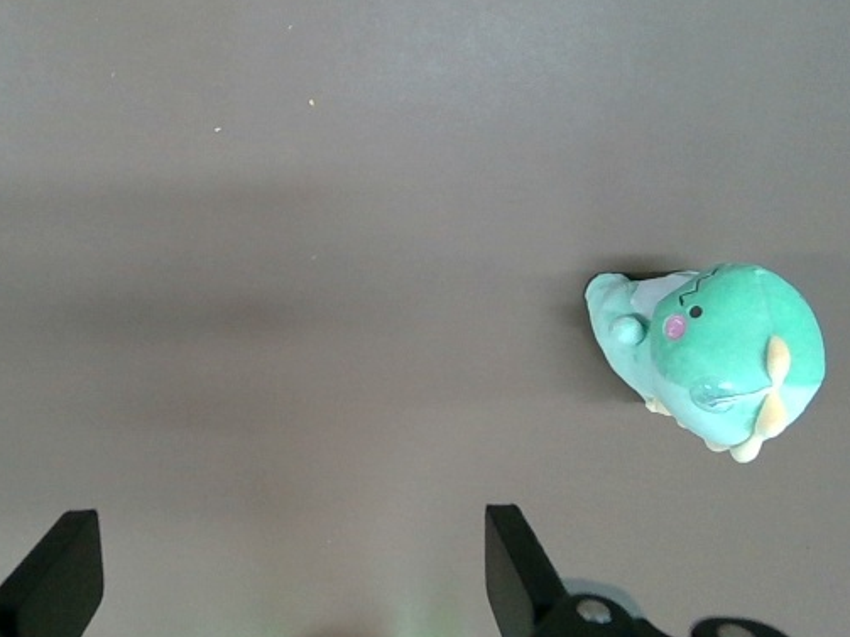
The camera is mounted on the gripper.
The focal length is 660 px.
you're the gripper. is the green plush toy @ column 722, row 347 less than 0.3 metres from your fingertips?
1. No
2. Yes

1.

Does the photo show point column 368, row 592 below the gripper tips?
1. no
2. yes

2.

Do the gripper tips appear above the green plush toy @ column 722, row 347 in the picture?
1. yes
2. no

2.

